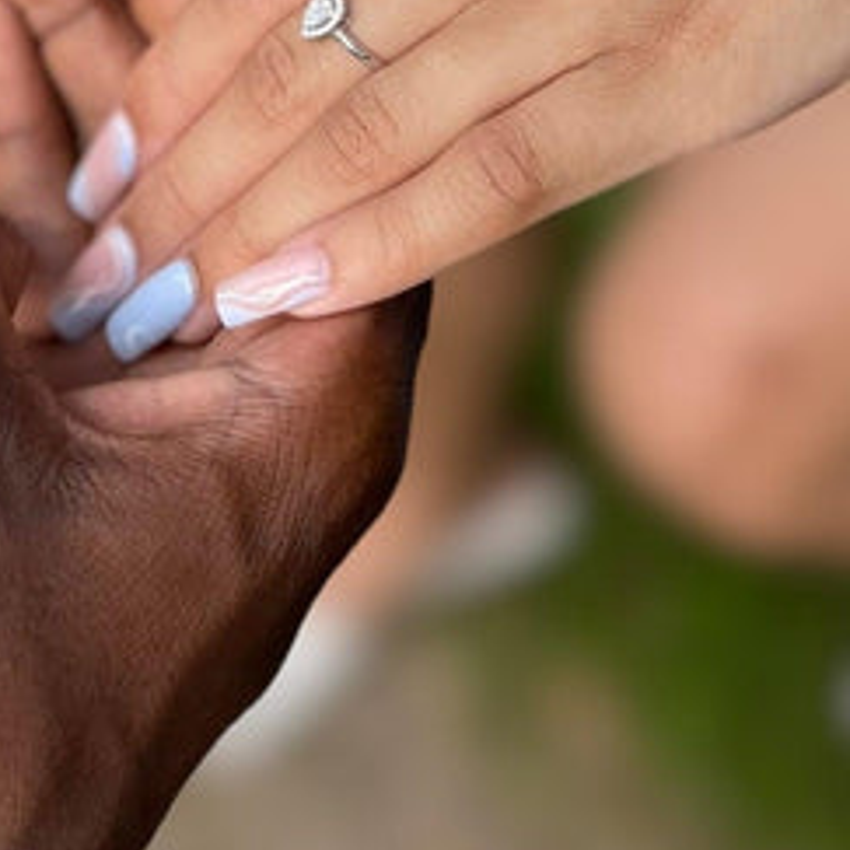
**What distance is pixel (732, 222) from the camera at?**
1.63 meters

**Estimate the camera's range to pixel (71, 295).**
1.38 meters

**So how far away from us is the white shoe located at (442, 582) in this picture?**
1.96 meters

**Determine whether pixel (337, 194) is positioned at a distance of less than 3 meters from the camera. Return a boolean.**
true

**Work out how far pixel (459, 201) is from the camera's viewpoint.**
1.32 meters

